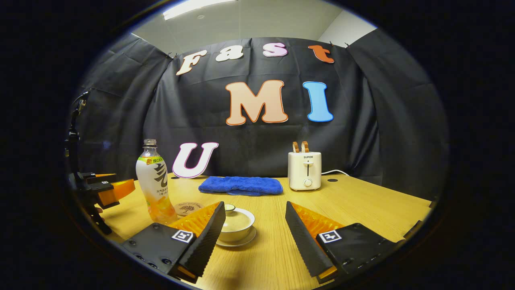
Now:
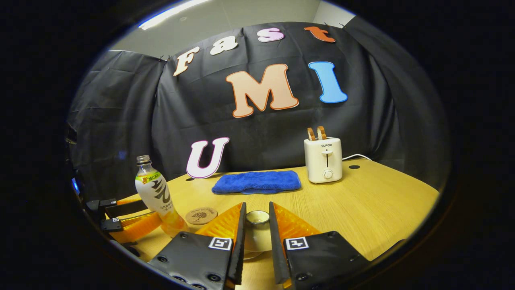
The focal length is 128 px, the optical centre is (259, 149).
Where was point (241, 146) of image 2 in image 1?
[228, 153]
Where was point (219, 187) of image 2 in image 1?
[206, 185]
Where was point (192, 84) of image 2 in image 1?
[192, 86]
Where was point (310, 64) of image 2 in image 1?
[304, 83]
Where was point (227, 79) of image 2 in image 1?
[227, 87]
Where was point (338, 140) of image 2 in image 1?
[319, 153]
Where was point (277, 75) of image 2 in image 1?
[273, 91]
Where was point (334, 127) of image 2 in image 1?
[316, 144]
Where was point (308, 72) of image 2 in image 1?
[302, 91]
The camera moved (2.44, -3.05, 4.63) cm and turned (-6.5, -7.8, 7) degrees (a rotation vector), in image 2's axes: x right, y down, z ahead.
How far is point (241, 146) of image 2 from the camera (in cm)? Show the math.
Same point in image 1: (228, 153)
Lens distortion: small
With the camera's turn undone = (228, 153) rotated by (6.5, 7.8, -7) degrees = (246, 141)
Disparity in x = 246 - 241 = 5 px, too small to triangulate
Depth by eye: about 79.6 cm
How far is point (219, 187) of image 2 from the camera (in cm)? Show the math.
Same point in image 1: (206, 185)
Lens distortion: too large to triangulate
Depth by eye: about 45.3 cm
